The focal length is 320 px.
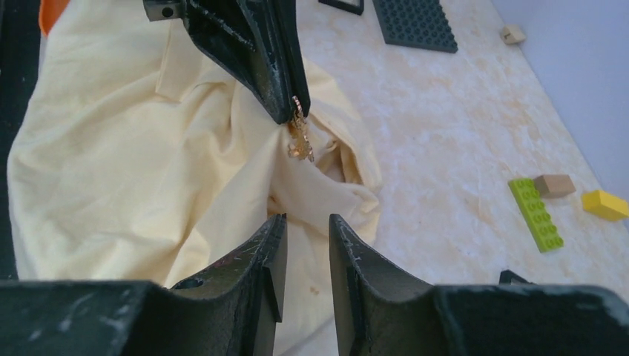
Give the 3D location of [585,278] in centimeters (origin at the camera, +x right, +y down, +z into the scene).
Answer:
(34.1, 12.4, 39.9)

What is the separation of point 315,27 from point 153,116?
0.826 feet

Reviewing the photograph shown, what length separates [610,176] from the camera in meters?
0.474

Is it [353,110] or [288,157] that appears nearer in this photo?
[288,157]

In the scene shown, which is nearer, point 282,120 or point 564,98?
point 282,120

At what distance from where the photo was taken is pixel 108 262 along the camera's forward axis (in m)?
0.230

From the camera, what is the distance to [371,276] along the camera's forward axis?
0.081 metres

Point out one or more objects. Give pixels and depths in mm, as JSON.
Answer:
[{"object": "cream garment", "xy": [111, 163], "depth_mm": 290}]

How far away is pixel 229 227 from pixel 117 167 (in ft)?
0.559

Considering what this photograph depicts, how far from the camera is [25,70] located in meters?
0.318

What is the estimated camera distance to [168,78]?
31.2 cm

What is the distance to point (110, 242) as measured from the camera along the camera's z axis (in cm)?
24.0

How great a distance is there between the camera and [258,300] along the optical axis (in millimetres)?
79

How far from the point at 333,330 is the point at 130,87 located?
0.974ft

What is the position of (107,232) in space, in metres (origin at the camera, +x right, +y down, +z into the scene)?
(-0.167, 0.042, 0.256)

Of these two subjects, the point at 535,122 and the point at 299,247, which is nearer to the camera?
the point at 299,247

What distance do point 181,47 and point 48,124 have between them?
138 mm

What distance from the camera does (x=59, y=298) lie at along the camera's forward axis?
0.106 ft
